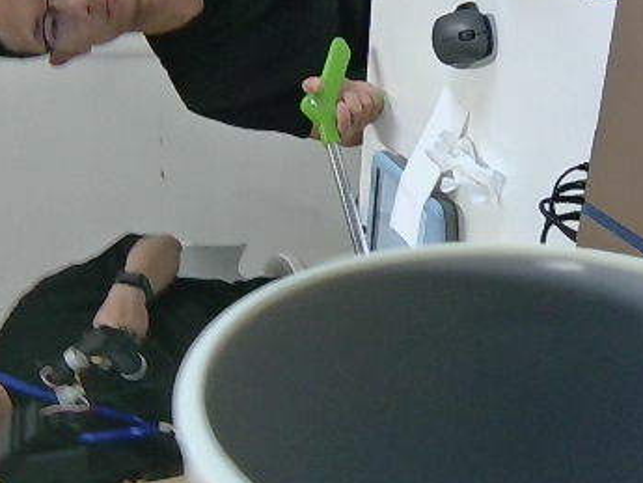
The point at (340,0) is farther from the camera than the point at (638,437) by 122.5 centimeters.
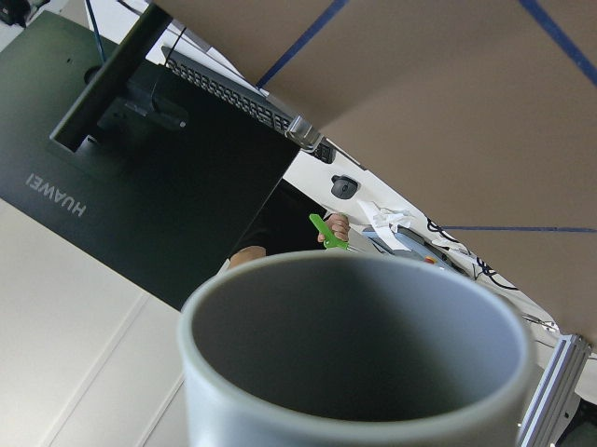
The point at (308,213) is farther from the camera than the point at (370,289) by 141.1 centimeters.
